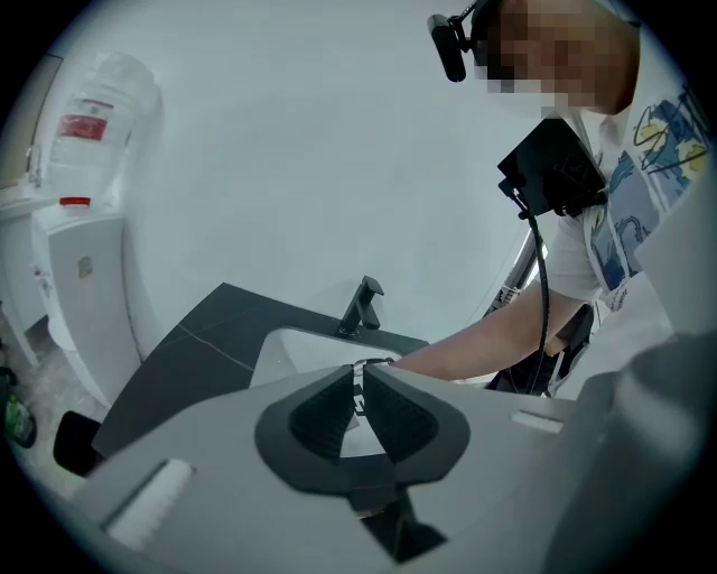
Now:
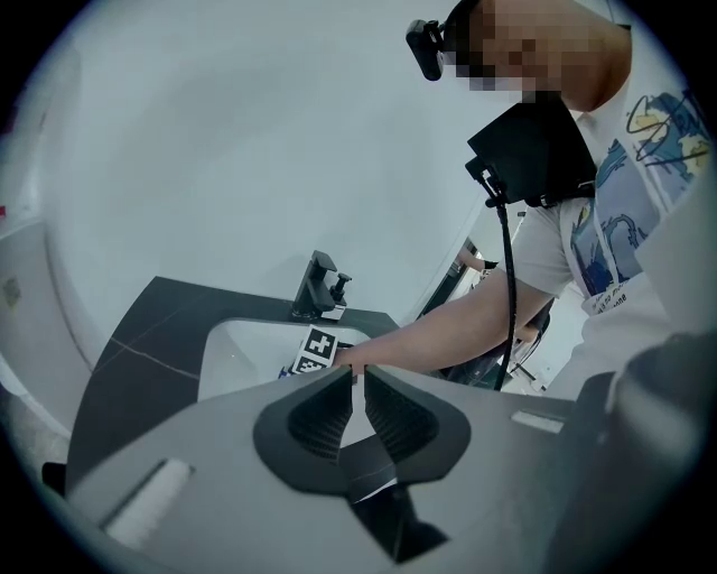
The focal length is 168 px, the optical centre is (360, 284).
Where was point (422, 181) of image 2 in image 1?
[464, 215]
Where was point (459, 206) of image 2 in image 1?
[501, 238]
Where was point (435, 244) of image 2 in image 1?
[477, 276]
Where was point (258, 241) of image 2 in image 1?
[317, 264]
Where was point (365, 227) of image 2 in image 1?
[411, 257]
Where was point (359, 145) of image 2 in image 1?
[406, 185]
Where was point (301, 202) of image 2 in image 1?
[357, 234]
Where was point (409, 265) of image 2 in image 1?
[451, 295]
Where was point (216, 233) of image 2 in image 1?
[283, 254]
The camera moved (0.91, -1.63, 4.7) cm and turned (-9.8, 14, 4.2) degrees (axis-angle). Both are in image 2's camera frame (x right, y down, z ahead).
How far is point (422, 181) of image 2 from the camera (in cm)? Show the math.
Match in image 1: (464, 215)
Lens distortion: too large to triangulate
Depth ≈ 47.4 cm
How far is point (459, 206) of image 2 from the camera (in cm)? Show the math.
Match in image 1: (501, 238)
Lens distortion: too large to triangulate
Depth ≈ 60.6 cm
